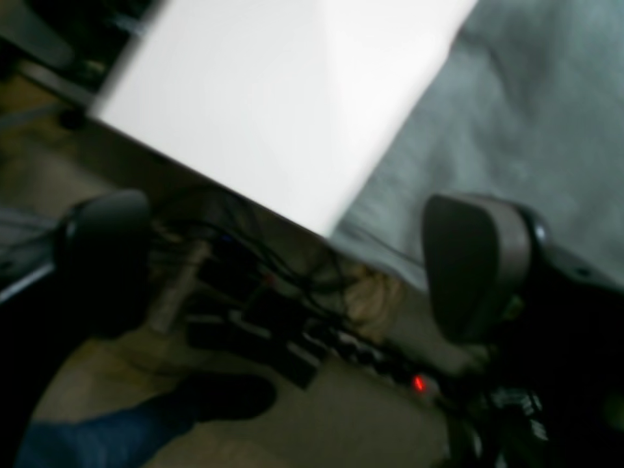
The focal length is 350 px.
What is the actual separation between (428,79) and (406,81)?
1.0 cm

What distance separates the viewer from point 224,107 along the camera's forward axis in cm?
19.4

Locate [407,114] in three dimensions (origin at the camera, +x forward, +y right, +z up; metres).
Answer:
(0.178, 0.046, 0.059)

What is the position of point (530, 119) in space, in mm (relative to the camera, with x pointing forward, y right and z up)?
(169, 100, 53)

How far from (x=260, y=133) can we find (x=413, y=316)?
618 millimetres

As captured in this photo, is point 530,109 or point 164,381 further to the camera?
point 164,381

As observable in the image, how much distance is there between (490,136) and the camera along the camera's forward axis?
0.559ft

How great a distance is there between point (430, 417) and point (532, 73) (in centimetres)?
77.1

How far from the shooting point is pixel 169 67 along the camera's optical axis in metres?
0.205

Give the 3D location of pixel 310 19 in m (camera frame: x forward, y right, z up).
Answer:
(0.197, -0.001, 0.119)

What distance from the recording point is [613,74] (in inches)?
6.58

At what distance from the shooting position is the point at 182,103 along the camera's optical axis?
0.653ft

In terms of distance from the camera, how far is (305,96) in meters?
0.188

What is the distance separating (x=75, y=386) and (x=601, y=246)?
3.628 ft

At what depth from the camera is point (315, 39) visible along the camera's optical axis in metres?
0.193

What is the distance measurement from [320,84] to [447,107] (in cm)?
6.4

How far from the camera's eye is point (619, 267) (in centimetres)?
15.1

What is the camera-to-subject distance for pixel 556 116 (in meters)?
0.168

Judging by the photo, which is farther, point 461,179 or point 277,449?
point 277,449

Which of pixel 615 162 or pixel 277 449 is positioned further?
pixel 277 449

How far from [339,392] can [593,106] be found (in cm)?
76.1
